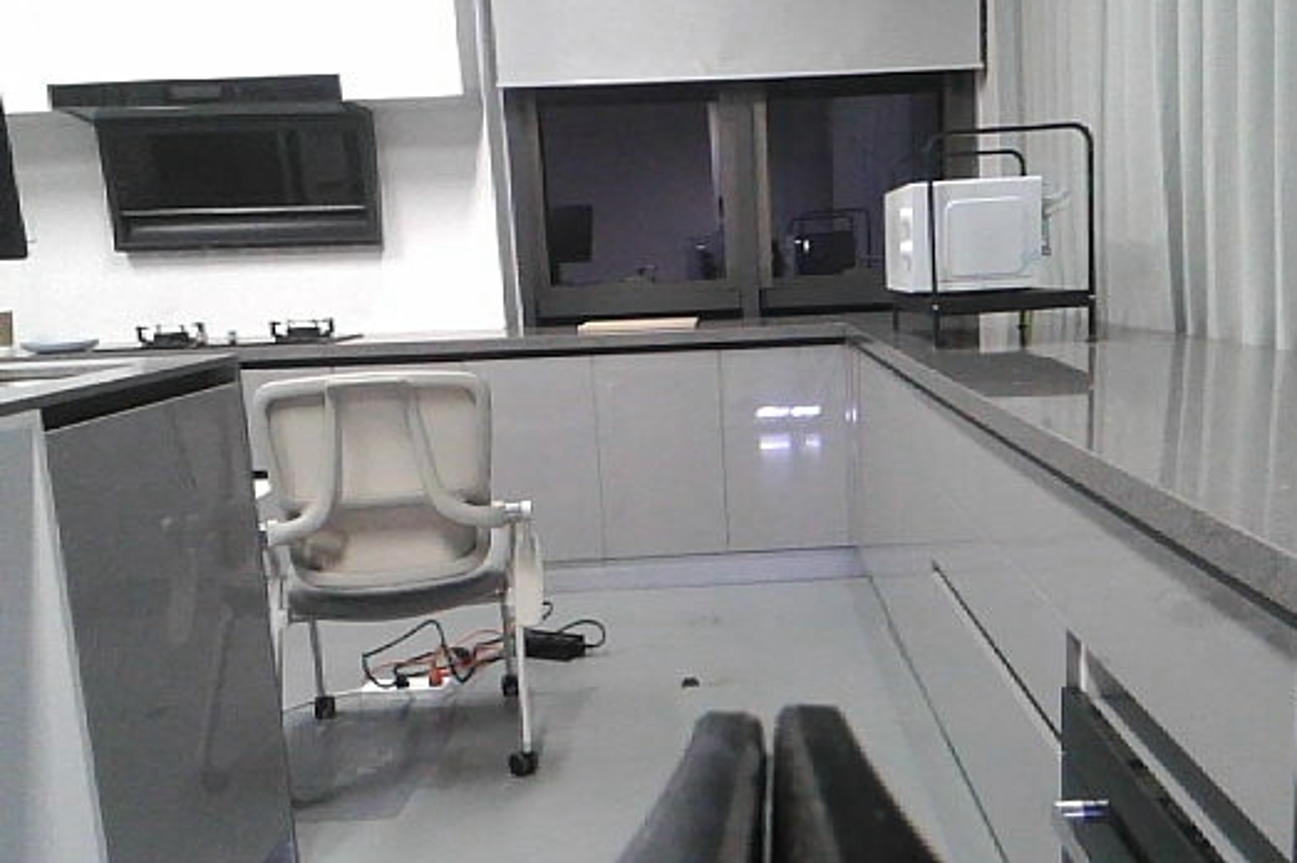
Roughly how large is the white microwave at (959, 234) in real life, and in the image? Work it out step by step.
Physical size ≈ 36.0 cm
Opposite edges: (886, 238), (1042, 231)
Size in pixels = √((1042 − 886)² + (238 − 231)²) = 156 px
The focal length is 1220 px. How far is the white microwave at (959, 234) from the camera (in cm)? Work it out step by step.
Distance from the camera = focal length × physical size / size in pixels = 1220 × 36.0 / 156 = 281.5 cm
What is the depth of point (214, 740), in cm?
185.3
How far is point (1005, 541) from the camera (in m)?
1.739
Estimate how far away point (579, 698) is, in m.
2.985
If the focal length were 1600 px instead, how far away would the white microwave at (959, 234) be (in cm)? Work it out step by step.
Distance from the camera = focal length × physical size / size in pixels = 1600 × 36.0 / 156 = 369.2 cm
